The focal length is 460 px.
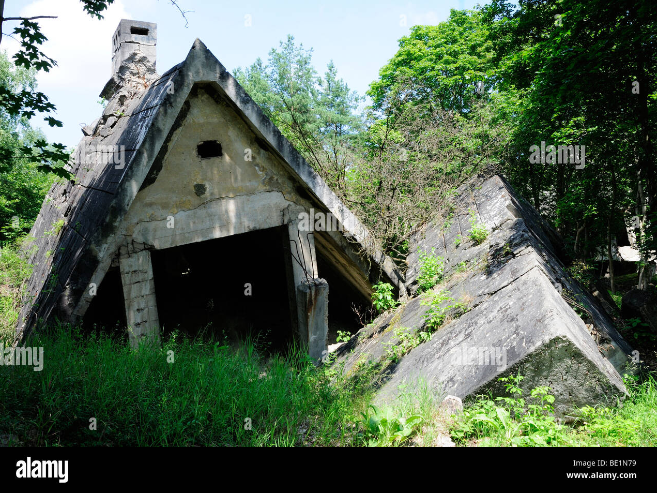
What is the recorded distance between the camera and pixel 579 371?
3.73 m

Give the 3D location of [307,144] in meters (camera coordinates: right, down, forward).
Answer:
(-0.40, -2.00, 9.07)

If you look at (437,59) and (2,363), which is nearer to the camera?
(2,363)

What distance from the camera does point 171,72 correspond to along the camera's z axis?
20.4ft

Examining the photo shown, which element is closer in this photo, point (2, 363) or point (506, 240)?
point (2, 363)

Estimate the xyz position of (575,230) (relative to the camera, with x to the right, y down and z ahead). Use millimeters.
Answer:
(7351, -463, 13865)

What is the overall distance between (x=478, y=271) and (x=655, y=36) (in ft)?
14.5

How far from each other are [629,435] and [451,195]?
6954 mm

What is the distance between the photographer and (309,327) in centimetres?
686

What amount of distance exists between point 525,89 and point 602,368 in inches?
434

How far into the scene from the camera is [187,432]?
3659mm

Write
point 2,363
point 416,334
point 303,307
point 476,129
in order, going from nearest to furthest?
point 2,363 < point 416,334 < point 303,307 < point 476,129

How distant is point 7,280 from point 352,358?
5.87m

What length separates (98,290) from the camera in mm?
8043

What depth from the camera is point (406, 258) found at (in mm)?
9187

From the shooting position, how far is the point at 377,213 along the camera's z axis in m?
8.93

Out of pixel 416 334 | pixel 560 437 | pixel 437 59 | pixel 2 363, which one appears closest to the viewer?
pixel 560 437

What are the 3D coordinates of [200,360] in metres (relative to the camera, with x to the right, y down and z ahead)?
(-1.33, 1.19, 4.83)

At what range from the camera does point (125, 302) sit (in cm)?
583

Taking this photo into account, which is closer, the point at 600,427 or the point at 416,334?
the point at 600,427

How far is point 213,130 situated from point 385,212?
3.81 meters

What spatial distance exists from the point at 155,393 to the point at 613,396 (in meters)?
3.83

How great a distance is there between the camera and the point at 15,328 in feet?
20.1
